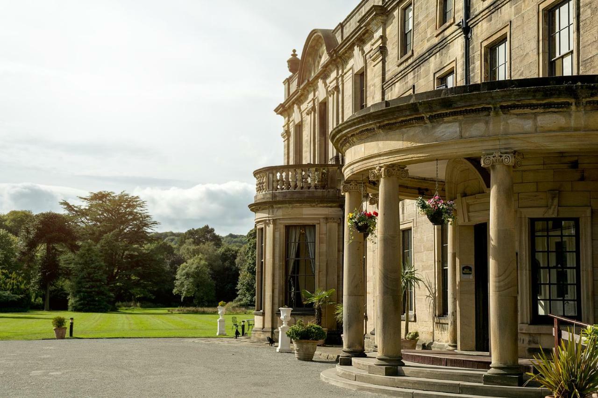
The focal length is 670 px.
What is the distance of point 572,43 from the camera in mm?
13500

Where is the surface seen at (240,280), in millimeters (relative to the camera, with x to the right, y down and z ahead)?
(-6080, 8503, 69312)

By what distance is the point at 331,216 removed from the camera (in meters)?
24.1

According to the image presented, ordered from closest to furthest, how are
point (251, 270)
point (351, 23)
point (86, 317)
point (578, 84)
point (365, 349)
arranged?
point (578, 84) → point (365, 349) → point (351, 23) → point (86, 317) → point (251, 270)

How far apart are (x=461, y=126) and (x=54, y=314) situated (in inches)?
1825

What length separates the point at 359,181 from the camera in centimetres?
1520

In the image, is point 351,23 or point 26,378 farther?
point 351,23

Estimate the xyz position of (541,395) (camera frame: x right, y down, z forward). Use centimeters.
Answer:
(387, 314, 1066)

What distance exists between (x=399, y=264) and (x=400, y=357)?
1751 mm

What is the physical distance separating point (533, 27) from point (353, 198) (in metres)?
5.40

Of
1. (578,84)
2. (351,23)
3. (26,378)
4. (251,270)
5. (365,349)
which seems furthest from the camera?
(251,270)

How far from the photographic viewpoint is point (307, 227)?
24.6 metres

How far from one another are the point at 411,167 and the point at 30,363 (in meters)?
10.7

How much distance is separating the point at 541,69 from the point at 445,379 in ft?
22.5

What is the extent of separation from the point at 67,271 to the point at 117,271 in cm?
620

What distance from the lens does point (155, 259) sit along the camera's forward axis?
71375mm

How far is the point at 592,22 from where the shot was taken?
41.9 feet

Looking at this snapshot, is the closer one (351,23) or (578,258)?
(578,258)

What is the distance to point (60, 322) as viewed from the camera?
27578mm

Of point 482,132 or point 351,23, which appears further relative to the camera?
point 351,23

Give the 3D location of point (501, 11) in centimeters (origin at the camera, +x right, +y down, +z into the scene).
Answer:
(480, -442, 1579)

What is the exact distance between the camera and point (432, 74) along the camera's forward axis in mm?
18781

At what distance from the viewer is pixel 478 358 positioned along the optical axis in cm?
1307
